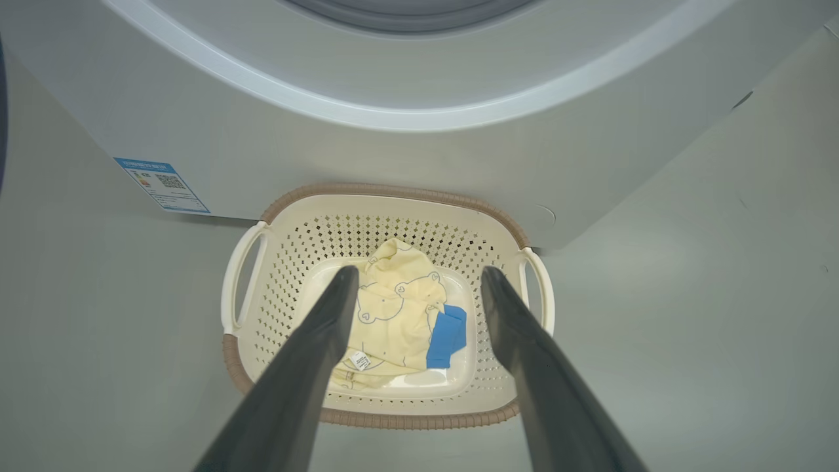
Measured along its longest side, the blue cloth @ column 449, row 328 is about 76 millimeters.
